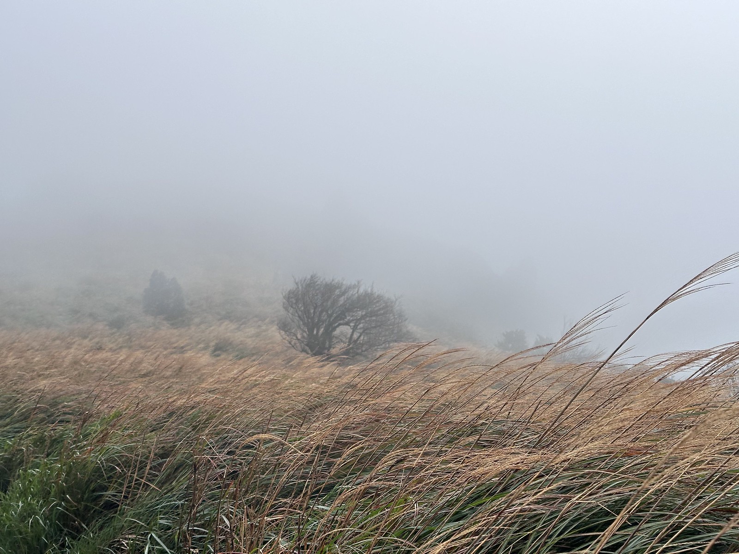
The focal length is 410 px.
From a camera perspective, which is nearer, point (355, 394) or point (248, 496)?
point (248, 496)

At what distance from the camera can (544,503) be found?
1064 mm

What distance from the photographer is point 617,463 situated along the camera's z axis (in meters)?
1.14

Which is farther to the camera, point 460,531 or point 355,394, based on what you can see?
point 355,394

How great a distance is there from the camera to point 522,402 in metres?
2.01

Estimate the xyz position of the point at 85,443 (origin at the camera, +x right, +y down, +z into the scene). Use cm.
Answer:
(-151, 88, 215)

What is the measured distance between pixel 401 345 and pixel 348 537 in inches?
61.1

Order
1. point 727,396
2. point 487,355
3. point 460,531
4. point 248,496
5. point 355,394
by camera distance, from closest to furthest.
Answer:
point 460,531 < point 248,496 < point 727,396 < point 355,394 < point 487,355

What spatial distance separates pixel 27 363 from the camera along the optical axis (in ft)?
14.5

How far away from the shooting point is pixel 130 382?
3.89m

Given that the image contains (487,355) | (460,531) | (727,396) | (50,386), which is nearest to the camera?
(460,531)

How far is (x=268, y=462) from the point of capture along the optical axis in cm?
172

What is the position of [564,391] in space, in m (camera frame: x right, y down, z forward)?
(0.86, 0.50, 1.78)

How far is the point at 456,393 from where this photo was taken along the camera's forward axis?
2.02 m

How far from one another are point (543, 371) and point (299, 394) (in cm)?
158

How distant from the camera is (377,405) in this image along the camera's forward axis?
2104mm

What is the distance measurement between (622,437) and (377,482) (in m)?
0.76

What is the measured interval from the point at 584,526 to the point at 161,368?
4503 mm

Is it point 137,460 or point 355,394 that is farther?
point 355,394

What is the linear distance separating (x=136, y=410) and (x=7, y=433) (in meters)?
1.08

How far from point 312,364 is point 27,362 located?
332 cm

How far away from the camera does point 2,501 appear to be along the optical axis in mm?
1946

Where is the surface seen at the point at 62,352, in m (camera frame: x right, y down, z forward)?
(-4.32, 1.07, 5.71)
